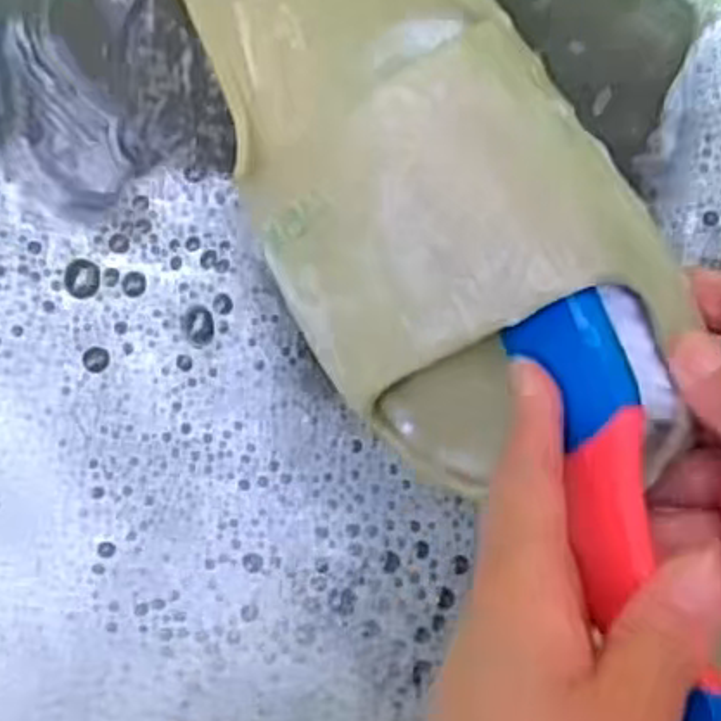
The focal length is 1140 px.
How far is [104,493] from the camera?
1.184ft

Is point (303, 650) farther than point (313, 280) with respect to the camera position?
Yes

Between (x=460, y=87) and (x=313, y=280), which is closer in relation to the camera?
(x=460, y=87)

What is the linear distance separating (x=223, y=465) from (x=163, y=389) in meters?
0.031

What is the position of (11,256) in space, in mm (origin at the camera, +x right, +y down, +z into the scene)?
(-108, -32, 359)

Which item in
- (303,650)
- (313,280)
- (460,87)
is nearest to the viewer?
(460,87)

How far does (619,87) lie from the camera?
37.7 cm

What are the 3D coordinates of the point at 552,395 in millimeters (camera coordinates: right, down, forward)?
(48, 9, 283)

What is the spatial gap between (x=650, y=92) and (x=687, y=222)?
45 mm

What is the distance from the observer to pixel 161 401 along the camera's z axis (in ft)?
1.192

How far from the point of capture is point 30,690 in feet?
1.194

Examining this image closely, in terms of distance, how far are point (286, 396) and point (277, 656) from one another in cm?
8.2

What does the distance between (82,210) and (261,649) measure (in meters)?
0.149

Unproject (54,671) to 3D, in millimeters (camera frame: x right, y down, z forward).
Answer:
(-97, 99, 363)

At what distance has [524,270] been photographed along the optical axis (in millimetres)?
284

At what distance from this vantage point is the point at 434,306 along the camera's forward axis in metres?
0.292

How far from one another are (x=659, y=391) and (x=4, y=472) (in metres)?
0.201

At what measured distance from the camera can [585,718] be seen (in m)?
0.215

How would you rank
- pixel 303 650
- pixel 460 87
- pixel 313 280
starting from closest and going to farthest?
pixel 460 87
pixel 313 280
pixel 303 650

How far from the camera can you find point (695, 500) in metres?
0.302

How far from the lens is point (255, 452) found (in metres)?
0.366

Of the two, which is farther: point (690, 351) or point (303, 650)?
point (303, 650)

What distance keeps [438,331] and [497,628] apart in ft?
0.297
